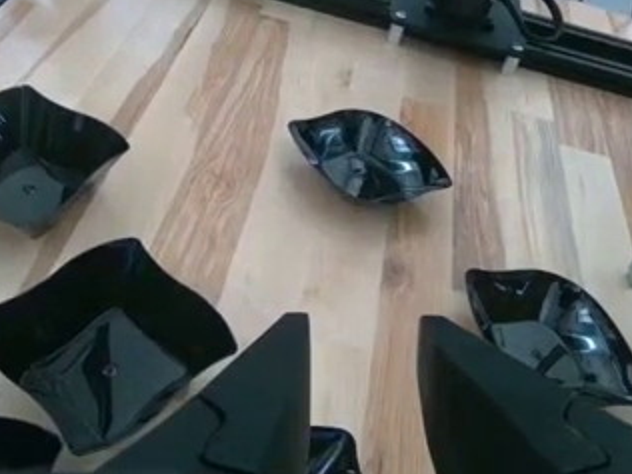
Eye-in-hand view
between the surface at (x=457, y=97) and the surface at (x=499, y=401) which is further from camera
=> The surface at (x=457, y=97)
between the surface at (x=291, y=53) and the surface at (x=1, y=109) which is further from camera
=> The surface at (x=291, y=53)
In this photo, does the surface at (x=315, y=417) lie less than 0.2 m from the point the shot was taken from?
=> No
